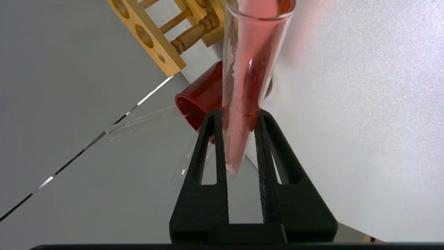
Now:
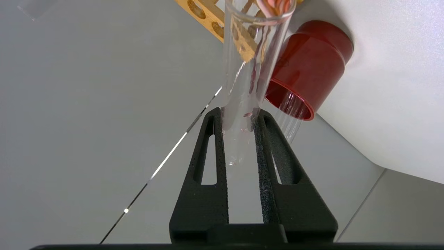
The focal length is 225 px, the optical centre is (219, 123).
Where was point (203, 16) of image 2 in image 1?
[126, 16]
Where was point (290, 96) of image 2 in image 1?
hidden
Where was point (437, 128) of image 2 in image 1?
[326, 169]
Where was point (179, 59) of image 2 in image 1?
[99, 59]
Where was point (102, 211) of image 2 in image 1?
out of view
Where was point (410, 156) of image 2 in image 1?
hidden
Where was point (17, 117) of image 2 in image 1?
out of view
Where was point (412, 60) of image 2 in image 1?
[314, 107]
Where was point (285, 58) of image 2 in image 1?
[210, 82]
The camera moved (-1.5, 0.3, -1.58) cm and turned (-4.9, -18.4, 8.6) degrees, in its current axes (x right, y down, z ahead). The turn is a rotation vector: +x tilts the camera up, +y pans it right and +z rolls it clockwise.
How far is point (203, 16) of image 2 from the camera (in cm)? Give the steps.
Same point in image 1: (126, 16)
Lens distortion: small
Corrected for the turn = (126, 16) rotated by (4.9, 18.4, -8.6) degrees = (186, 11)
Disparity in x = 186 - 203 = -17 px
Pixels from centre = 186 - 219 = -33 px
Depth = (focal length * move right - pixels from centre * move ahead) / disparity = (225 * (-1.5) - (-33) * (-1.58)) / (-17) = (-337.5 - 52.14) / (-17) = -389.64 / (-17) = 22.9 cm
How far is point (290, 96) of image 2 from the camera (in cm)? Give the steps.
Same point in image 1: hidden, so can't triangulate
Estimated depth: about 29.1 cm
